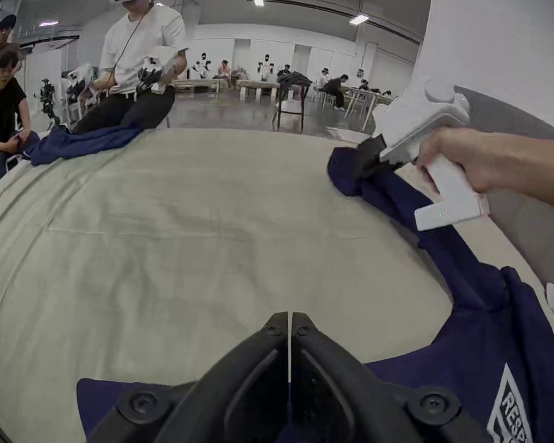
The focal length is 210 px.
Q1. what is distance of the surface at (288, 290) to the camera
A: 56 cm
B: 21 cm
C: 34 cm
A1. B

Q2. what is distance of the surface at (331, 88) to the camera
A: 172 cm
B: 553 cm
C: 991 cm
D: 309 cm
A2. B

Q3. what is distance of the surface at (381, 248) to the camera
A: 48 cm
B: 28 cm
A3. B

